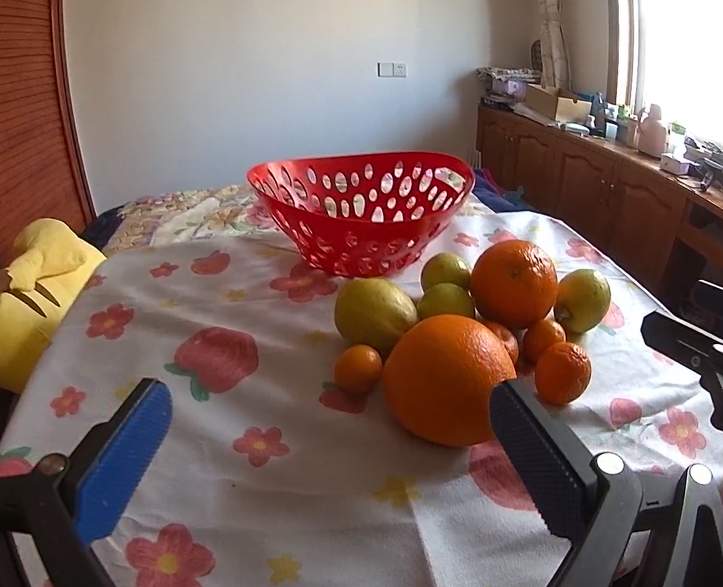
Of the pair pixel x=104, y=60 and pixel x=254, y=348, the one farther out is pixel x=104, y=60.
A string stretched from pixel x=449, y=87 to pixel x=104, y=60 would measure 208.4 centimetres.
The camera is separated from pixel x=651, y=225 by 111.8 centimetres.
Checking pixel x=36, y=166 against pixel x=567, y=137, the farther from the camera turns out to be pixel x=567, y=137.
